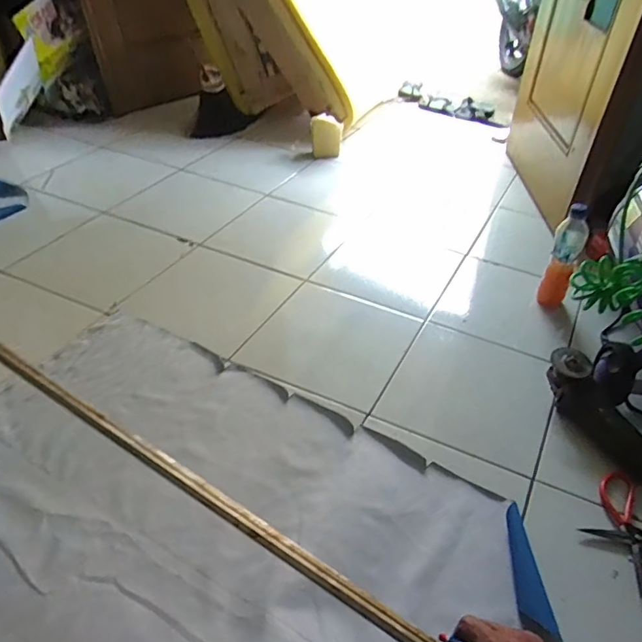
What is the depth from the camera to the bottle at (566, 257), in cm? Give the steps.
Edge pixels: (582, 203), (547, 310)
Physical size across the line of sight ≈ 25.0 cm
Size in the image = sqrt((582 - 547)^2 + (310 - 203)^2) = 113 px
Focal length ≈ 490 px
Depth = focal length * physical size / size in the image = 490 * 25.0 / 113 = 108.4 cm
